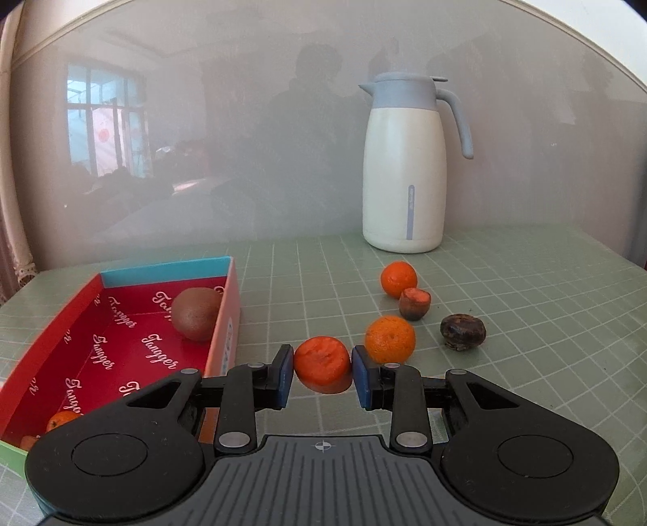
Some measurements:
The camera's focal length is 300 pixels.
Quick one: the spot at pixel (526, 412) nearer the lens than the spot at pixel (218, 165)?
Answer: yes
Given the spot at pixel (199, 308) and the spot at pixel (117, 323), return the one farther from the camera.
Answer: The spot at pixel (117, 323) is deeper.
Compare the depth of the spot at pixel (310, 373) and the spot at pixel (124, 151). Which is farther?
Answer: The spot at pixel (124, 151) lies farther out.
